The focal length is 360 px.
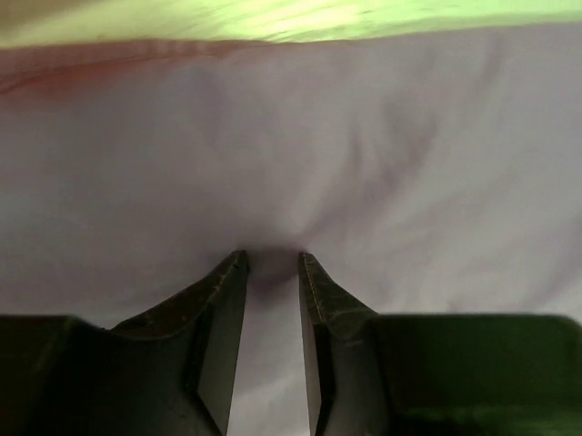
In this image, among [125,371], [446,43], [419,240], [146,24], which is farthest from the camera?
[419,240]

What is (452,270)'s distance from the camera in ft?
0.573

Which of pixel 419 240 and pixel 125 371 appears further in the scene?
pixel 419 240

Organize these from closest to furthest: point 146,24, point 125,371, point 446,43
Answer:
point 125,371 → point 146,24 → point 446,43

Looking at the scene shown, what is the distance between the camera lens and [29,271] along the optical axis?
12.6 centimetres

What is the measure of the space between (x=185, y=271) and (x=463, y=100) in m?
0.133

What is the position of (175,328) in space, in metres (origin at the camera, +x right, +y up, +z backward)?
(-0.022, -0.022, -0.072)

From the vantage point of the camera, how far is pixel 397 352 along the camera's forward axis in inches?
1.26

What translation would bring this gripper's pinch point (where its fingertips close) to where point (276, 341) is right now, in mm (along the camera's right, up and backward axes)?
(2, -39, -16)

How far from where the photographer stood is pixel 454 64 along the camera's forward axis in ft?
0.453

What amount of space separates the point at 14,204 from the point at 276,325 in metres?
0.111

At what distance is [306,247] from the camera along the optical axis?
15.2 centimetres

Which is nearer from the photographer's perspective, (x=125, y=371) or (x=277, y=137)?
(x=125, y=371)

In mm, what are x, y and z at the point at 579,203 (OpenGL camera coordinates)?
(152, 9, -181)

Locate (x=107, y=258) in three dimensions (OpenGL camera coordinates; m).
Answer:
(-0.065, -0.014, -0.130)

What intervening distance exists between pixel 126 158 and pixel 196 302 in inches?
2.42

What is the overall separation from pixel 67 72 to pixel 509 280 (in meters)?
0.216

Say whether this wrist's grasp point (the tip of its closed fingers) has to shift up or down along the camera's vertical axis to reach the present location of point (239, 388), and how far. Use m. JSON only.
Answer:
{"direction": "down", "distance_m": 0.064}

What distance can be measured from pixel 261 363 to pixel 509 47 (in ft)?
0.564

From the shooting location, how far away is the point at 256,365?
0.549 feet

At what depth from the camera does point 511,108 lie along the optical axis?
0.152 m

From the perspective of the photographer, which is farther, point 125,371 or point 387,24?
point 387,24

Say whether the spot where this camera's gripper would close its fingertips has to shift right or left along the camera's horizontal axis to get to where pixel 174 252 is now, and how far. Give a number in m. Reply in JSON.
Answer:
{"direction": "left", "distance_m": 0.037}

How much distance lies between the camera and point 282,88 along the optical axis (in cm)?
12.6

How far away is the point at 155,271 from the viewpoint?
13.9cm

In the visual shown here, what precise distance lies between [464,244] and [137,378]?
16.2cm

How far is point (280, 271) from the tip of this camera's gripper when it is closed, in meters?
0.007
